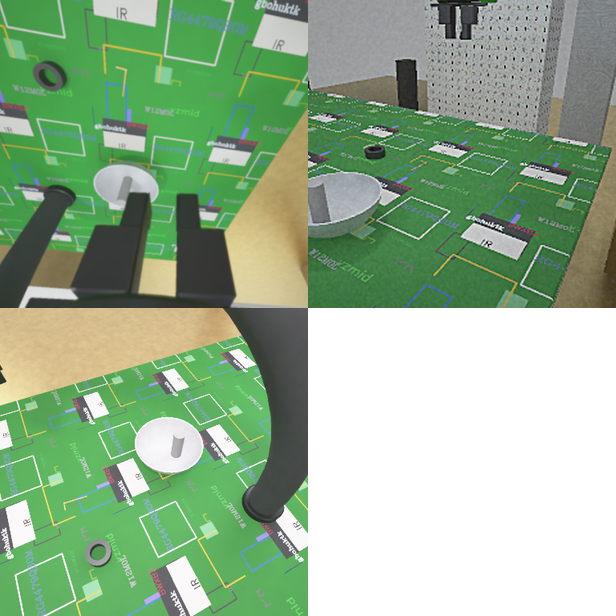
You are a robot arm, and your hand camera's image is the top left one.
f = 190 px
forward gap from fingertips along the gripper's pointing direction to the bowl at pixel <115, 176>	28.8 centimeters.
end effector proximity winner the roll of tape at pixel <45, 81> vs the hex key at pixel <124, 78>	The hex key.
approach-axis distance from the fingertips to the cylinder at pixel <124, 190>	23.7 centimeters.
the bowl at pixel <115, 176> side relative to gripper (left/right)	Left.
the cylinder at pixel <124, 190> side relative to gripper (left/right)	Left.
